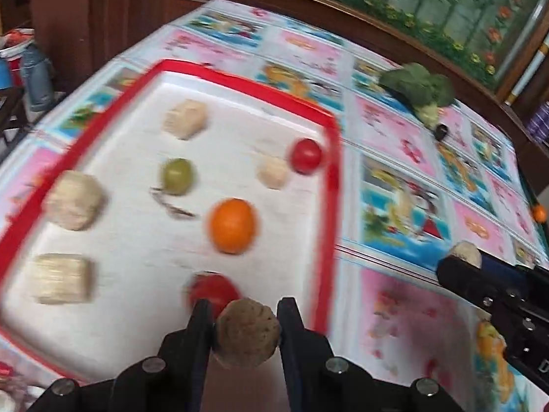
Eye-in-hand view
Moving the red tomato seen at (306,152) over to the red-rimmed white tray seen at (144,255) requires a horizontal shift in the frame to the left.
To reach the green fruit seen at (177,175), the red tomato seen at (306,152) would have to move horizontally in the image, toward the left.
The red tomato seen at (306,152) is the target; the vertical direction the red-rimmed white tray seen at (144,255) needs to travel in the image is up.
In this shot, the vertical image direction of the red-rimmed white tray seen at (144,255) with respect to the green fruit seen at (177,175) is down.
